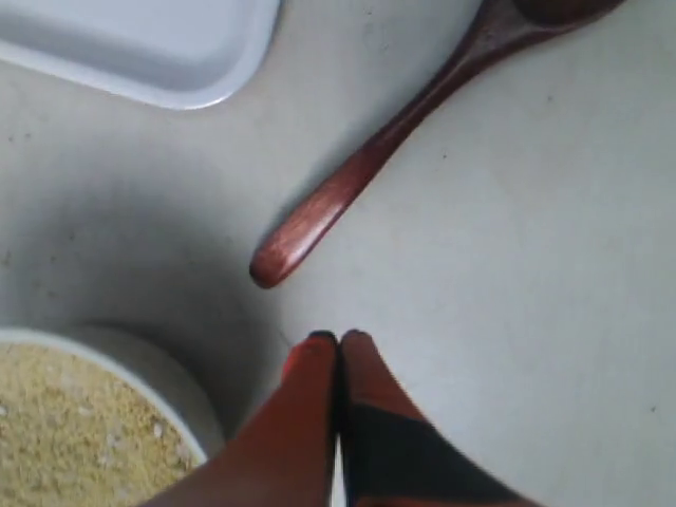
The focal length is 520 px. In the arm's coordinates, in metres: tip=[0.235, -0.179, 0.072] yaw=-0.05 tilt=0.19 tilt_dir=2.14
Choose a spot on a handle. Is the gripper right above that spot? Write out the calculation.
Handle: at (501, 32)
Where the gripper would land: (363, 274)
Gap right in the picture ≈ 0.043 m
Gap up in the picture ≈ 0.084 m
Picture right, in the arm's axes = (cos(yaw), sin(yaw)) = (cos(-0.05), sin(-0.05)) = (0.999, -0.050)
Picture up, in the arm's axes = (-sin(yaw), cos(yaw)) = (0.050, 0.999)
Move = gap right × picture right + gap up × picture up = 0.043 × (0.999, -0.050) + 0.084 × (0.050, 0.999) = (0.047, 0.082) m
Target = tip + move = (0.235, -0.179) + (0.047, 0.082) = (0.282, -0.097) m
Length of the move = √(0.047² + 0.082²) = 0.095 m
Lined up (within 0.02 m)? 0.095 ≥ 0.02, so no
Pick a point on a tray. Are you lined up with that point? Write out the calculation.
Tray: at (167, 53)
Where the gripper would land: (363, 274)
Gap right in the picture ≈ -0.071 m
Gap up in the picture ≈ 0.080 m
Picture right, in the arm's axes = (cos(yaw), sin(yaw)) = (cos(-0.05), sin(-0.05)) = (0.999, -0.050)
Picture up, in the arm's axes = (-sin(yaw), cos(yaw)) = (0.050, 0.999)
Move = gap right × picture right + gap up × picture up = -0.071 × (0.999, -0.050) + 0.080 × (0.050, 0.999) = (-0.067, 0.083) m
Target = tip + move = (0.235, -0.179) + (-0.067, 0.083) = (0.168, -0.096) m
Length of the move = √((-0.067)² + 0.083²) = 0.107 m
Lined up (within 0.02 m)? 0.107 ≥ 0.02, so no
